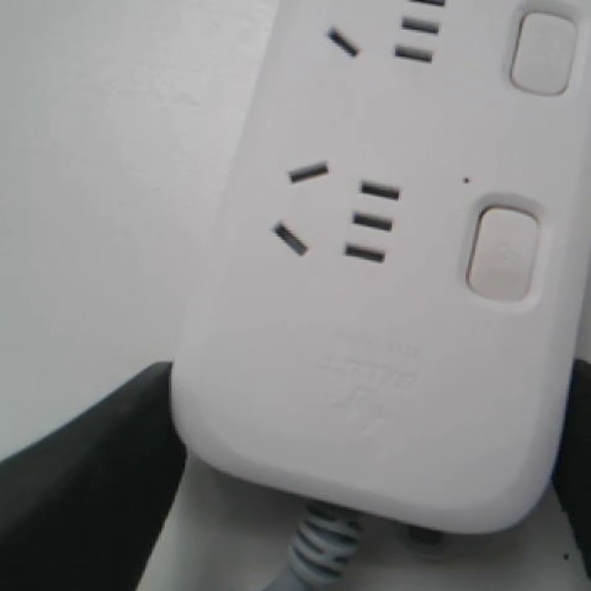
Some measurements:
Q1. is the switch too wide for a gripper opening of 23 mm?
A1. no

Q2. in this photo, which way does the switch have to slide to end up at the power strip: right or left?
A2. left

